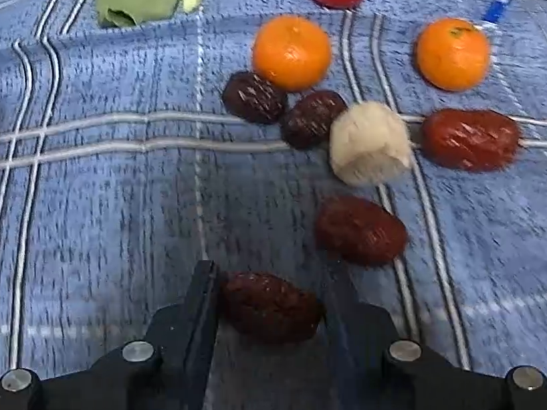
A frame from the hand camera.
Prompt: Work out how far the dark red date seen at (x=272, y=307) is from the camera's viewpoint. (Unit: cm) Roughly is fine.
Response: 11 cm

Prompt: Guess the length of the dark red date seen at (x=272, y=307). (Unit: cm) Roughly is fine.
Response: 3 cm

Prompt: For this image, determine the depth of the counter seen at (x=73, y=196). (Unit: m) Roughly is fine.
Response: 0.14 m

